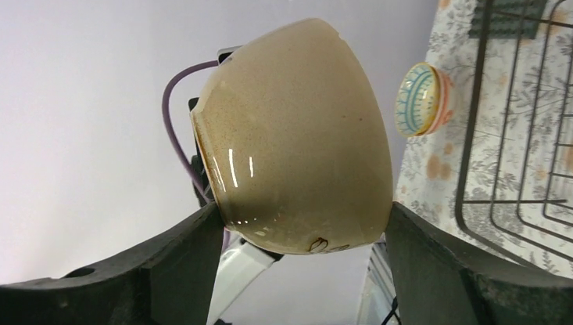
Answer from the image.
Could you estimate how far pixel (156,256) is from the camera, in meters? About 0.086 m.
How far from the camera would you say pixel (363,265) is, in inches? About 34.6 in.
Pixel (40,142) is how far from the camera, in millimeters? About 691 mm.
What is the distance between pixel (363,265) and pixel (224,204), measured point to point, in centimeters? About 81.9 cm.
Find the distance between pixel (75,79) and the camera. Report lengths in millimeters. About 660 mm.
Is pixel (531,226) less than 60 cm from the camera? Yep.
